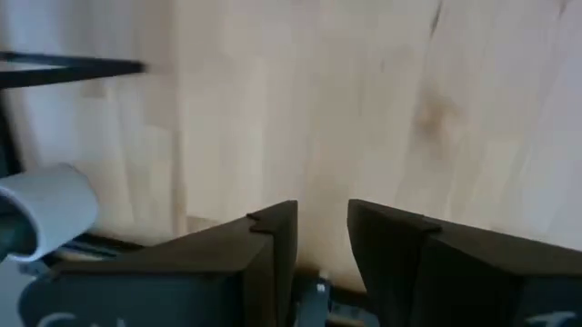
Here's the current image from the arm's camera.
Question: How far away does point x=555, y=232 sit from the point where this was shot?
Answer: roughly 0.304 m

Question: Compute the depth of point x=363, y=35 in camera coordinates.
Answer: roughly 0.277 m

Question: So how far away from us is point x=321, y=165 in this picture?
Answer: roughly 0.321 m

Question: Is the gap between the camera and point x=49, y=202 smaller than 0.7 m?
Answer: yep

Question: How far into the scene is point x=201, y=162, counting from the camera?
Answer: roughly 0.343 m

